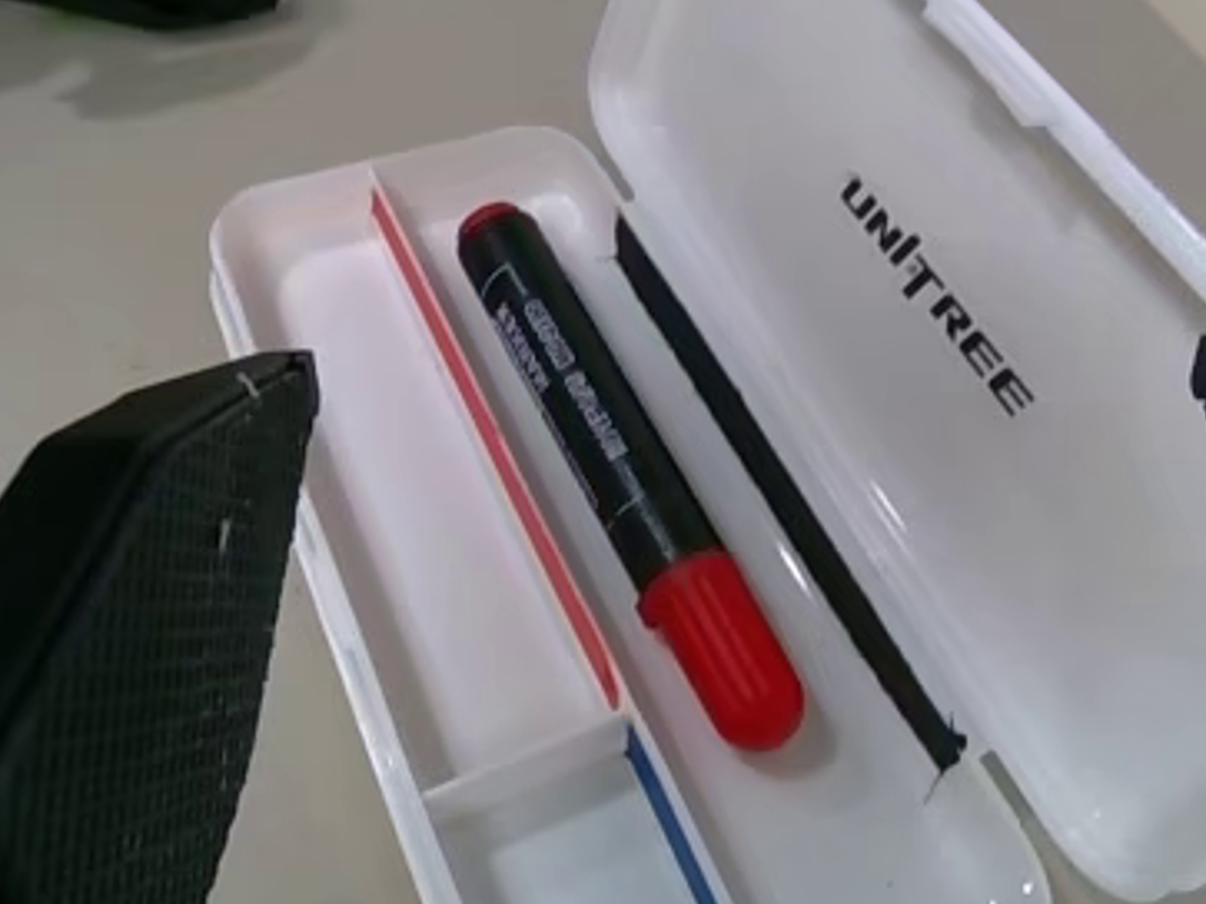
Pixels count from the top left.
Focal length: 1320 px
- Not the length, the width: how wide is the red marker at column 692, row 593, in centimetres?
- Maybe 1.6 cm.
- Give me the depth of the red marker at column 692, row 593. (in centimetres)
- 22.3 cm, roughly.
